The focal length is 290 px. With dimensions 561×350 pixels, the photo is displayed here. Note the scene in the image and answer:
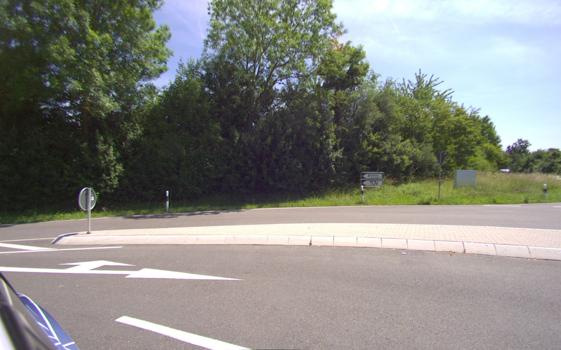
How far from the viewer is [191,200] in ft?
57.0

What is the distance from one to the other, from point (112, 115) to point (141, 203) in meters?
5.04

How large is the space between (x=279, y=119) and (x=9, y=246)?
13571 millimetres

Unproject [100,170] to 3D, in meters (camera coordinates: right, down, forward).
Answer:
(-9.42, -0.20, 15.66)

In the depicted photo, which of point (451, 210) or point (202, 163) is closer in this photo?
point (451, 210)

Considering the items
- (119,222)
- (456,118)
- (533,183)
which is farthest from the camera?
(456,118)

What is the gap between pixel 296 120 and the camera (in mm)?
19422

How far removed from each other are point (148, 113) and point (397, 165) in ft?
56.8

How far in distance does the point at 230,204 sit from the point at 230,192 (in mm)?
1315

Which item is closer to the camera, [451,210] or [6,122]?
[451,210]

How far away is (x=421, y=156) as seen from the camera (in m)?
21.9

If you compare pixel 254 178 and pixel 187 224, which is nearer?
pixel 187 224

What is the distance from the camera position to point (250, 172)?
18.4 metres

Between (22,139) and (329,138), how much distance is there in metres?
17.5

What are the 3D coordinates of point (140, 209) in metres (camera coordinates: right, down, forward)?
(-7.52, 1.92, 16.13)

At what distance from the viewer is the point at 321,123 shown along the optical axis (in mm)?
19190

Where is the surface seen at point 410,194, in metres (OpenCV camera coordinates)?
(8.69, 1.25, 18.82)

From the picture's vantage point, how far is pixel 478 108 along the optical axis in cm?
3802

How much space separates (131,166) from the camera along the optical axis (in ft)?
53.3

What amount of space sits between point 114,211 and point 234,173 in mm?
6930

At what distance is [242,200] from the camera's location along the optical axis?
1791 centimetres

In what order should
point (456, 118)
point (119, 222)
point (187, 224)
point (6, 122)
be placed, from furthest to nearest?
point (456, 118), point (6, 122), point (119, 222), point (187, 224)

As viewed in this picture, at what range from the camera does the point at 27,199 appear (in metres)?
14.9
